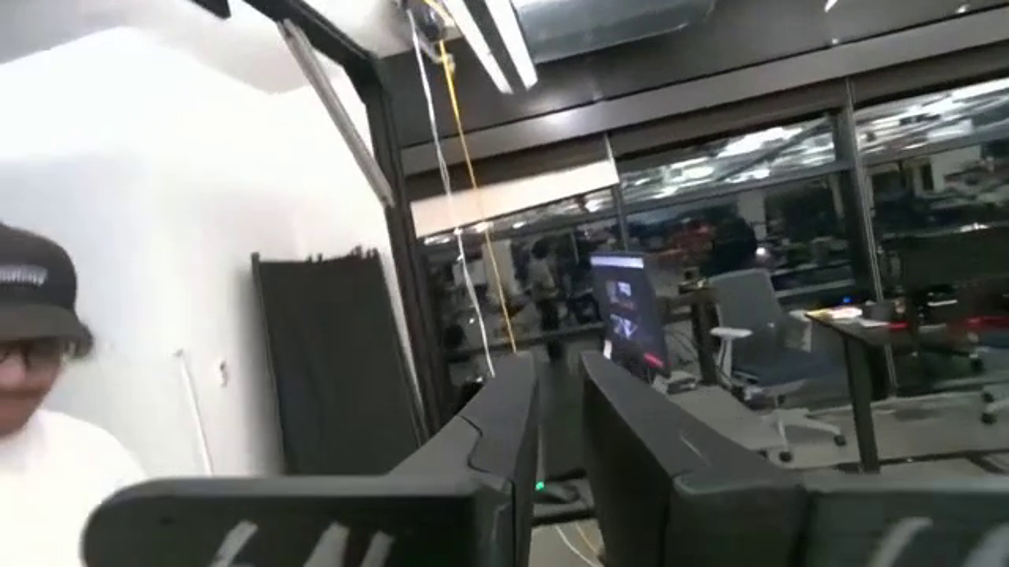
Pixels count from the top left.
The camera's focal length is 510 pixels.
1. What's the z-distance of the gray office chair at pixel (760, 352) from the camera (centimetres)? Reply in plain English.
The z-distance from the camera to the gray office chair at pixel (760, 352) is 357.6 cm.
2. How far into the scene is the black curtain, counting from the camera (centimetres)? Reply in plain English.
The camera sees the black curtain at a depth of 337.7 cm.
